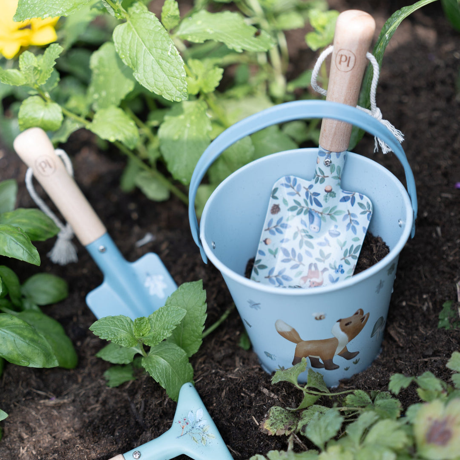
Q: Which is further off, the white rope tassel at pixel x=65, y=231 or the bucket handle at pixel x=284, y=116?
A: The white rope tassel
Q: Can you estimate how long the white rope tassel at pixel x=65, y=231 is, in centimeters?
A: 10.6 cm
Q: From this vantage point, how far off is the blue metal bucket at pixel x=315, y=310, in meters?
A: 0.429 m
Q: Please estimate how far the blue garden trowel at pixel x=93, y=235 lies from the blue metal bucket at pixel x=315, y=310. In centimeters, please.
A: 23.7 cm
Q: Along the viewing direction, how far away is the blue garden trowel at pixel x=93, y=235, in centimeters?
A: 57.9 cm
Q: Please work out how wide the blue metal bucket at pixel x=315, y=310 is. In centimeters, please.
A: 15.1 cm
